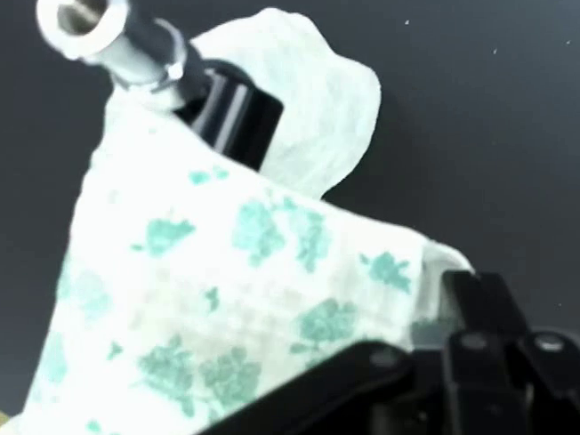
Operator: distance camera the surface at 156,0
Robot: 35.6 cm
Operator: What's the depth to the surface at 390,189?
Robot: 35.3 cm
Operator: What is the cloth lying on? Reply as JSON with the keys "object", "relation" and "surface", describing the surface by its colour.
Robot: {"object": "cloth", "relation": "on", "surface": "dark surface"}
Operator: Verify: the spot seen at 128,44 has smaller depth from the camera than the spot seen at 241,123.
Robot: yes
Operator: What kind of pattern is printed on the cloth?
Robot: Green floral print
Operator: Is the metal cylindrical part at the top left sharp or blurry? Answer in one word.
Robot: Blurry
